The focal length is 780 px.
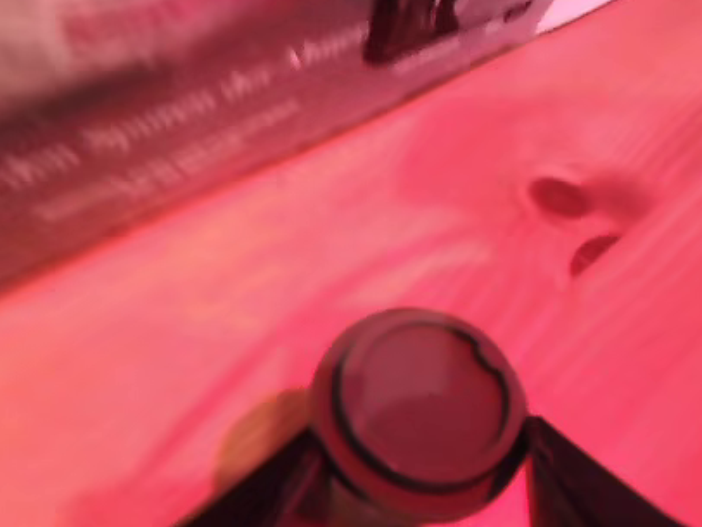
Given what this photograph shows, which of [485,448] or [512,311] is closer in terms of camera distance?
[485,448]

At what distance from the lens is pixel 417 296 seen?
18.2cm

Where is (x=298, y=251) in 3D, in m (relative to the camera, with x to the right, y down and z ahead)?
(-0.012, -0.003, 0.183)

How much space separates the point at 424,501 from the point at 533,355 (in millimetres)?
77

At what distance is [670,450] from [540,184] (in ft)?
0.239

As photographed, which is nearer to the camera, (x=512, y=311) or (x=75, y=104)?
(x=75, y=104)

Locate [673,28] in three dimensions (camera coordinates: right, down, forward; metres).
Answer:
(0.098, -0.072, 0.235)

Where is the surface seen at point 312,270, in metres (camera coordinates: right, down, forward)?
(-0.009, 0.002, 0.181)

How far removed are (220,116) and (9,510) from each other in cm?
8.5

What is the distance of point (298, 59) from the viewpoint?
0.159 metres

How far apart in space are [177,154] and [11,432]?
0.063 metres

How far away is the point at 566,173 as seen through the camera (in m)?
0.205

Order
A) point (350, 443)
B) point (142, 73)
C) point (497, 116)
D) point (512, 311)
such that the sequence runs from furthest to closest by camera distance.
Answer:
1. point (497, 116)
2. point (512, 311)
3. point (142, 73)
4. point (350, 443)

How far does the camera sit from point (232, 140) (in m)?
0.169

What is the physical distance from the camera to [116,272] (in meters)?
0.174

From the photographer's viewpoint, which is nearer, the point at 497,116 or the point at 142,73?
the point at 142,73

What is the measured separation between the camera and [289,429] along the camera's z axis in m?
0.164

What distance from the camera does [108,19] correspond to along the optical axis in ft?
0.406

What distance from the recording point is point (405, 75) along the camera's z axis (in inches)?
7.51

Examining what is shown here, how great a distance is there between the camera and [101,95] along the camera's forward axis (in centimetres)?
13.4

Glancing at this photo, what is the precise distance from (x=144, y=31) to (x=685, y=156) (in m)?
0.152

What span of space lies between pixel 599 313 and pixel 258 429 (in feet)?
0.283

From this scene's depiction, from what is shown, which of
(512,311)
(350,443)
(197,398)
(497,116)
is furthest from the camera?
(497,116)
